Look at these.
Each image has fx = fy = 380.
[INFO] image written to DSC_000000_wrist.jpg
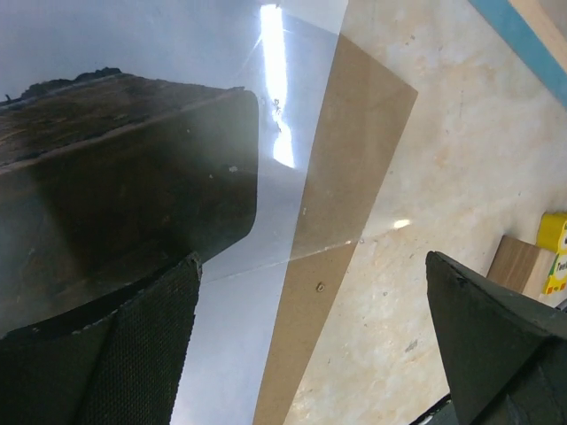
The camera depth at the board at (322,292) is 20.1cm.
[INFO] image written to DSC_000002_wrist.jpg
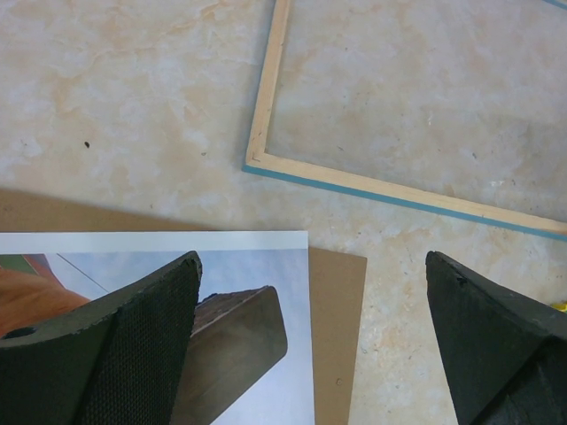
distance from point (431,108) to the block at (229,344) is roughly 31.4cm
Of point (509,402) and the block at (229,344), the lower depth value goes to point (509,402).
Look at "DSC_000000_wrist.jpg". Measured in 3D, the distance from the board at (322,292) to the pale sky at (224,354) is 5.7cm.
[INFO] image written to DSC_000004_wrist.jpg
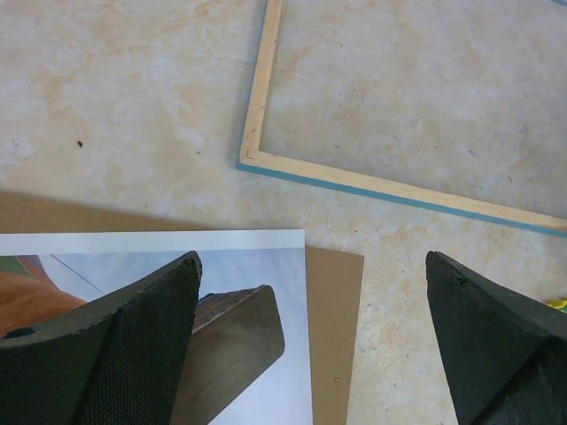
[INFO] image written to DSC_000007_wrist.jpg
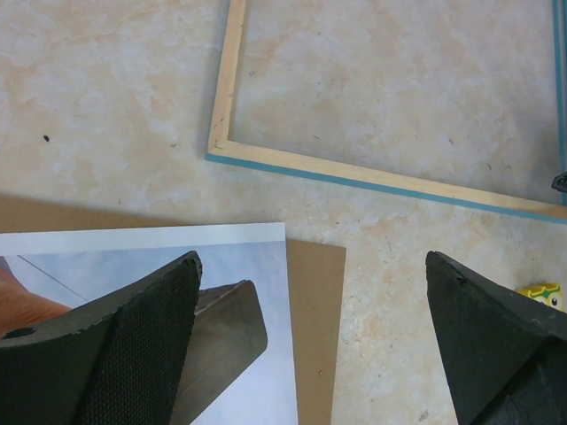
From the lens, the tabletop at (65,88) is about 31.9cm away.
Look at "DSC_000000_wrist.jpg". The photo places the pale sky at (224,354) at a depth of 18.2cm.
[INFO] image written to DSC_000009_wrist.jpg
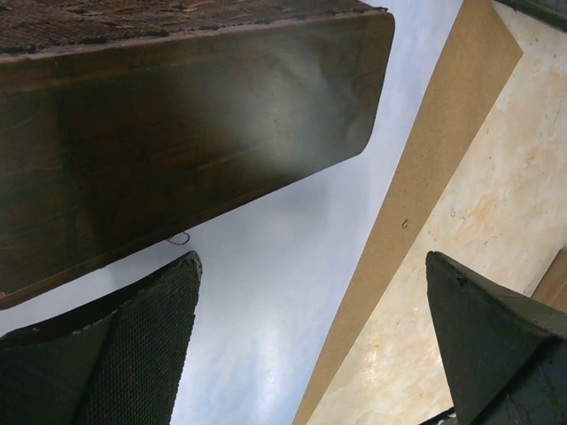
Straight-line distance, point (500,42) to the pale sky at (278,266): 16.2cm.
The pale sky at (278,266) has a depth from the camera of 17.8cm.
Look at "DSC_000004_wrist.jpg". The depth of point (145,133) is 33.6cm.
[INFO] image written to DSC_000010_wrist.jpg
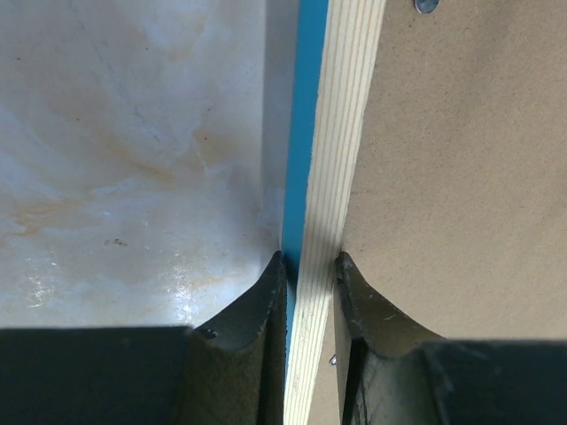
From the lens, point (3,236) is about 11.8cm away.
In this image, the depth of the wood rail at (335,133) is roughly 12.1cm.
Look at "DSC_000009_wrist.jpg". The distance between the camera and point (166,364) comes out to 11.6cm.
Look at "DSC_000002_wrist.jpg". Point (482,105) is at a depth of 42.0cm.
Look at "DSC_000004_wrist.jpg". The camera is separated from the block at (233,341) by 31.6cm.
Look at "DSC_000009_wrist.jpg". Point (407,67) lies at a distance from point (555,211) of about 19.3cm.
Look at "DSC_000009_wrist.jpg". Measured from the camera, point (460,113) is 19.3cm away.
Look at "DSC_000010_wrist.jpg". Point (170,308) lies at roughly 15.4cm from the camera.
